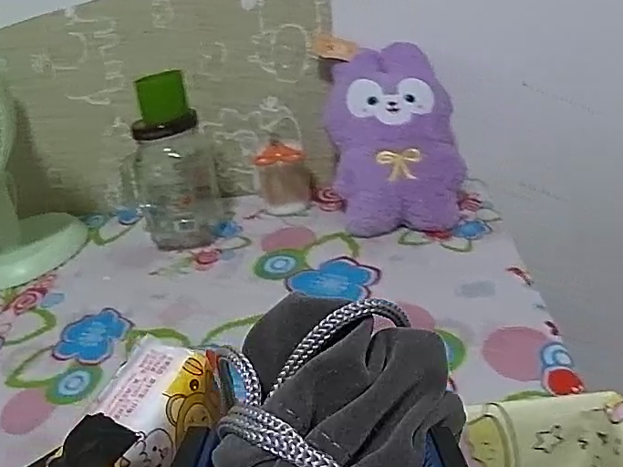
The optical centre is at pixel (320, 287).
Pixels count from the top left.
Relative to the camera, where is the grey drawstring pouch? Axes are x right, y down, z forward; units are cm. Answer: (0.0, 3.0, 10.8)
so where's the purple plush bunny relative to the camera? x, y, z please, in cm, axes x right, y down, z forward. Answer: (8.4, -13.4, 55.2)
